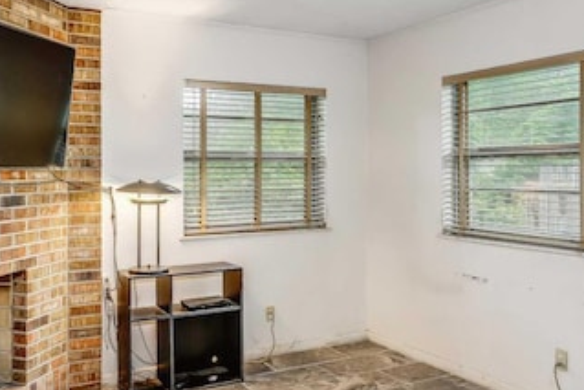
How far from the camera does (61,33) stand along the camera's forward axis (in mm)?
3649

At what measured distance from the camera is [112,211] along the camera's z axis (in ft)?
12.8

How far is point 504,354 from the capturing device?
389cm

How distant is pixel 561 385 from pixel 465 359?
2.32 feet

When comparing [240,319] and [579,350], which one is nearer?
[579,350]

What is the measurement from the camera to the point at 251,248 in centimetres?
451

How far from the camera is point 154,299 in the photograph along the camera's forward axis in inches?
161

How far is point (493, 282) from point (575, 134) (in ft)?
3.49

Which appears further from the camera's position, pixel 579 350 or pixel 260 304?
pixel 260 304

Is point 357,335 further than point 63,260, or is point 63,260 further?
point 357,335

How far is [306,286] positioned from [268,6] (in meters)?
2.17

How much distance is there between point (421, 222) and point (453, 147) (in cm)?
61

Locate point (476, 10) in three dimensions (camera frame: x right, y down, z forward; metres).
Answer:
(1.21, -1.22, 3.95)

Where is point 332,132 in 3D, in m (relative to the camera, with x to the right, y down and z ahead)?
(0.31, -0.51, 4.81)

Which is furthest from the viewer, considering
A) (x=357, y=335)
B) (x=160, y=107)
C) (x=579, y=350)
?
(x=357, y=335)

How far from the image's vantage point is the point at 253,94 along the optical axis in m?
4.48

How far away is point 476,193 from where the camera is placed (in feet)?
13.6

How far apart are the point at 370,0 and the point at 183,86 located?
4.61 ft

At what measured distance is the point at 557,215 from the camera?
3630 mm

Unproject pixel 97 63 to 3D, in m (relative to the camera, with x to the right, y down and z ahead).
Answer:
(-1.28, -0.87, 3.82)

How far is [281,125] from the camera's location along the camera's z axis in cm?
463

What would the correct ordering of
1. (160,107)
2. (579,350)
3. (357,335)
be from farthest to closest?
1. (357,335)
2. (160,107)
3. (579,350)

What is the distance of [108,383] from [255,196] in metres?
1.66
